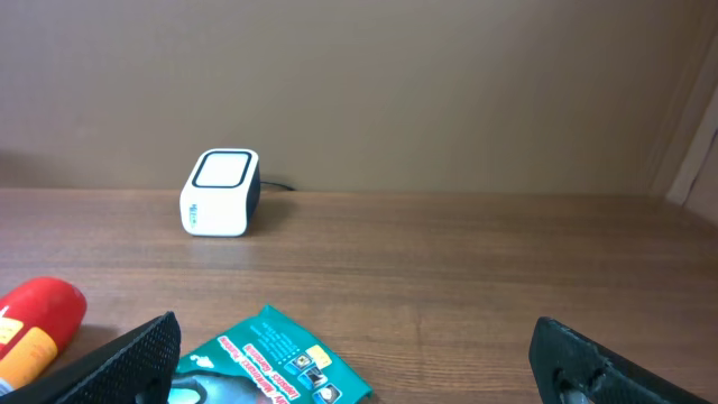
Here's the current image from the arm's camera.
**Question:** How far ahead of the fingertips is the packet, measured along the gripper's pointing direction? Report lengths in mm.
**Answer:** 132

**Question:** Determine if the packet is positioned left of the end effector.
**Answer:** Yes

